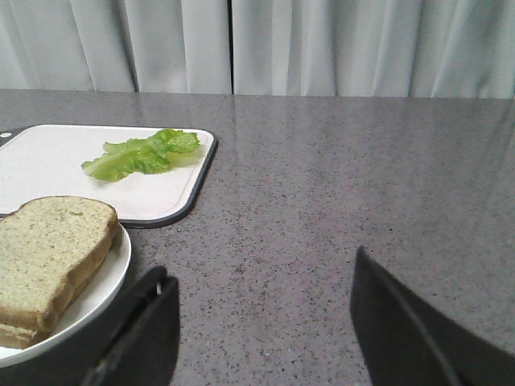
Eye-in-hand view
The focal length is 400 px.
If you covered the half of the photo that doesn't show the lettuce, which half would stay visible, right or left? left
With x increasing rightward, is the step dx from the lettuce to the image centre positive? yes
